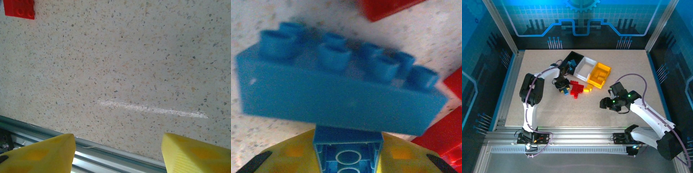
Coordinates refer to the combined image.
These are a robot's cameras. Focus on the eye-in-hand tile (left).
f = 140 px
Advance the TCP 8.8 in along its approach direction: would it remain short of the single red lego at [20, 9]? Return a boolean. false
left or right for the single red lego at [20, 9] left
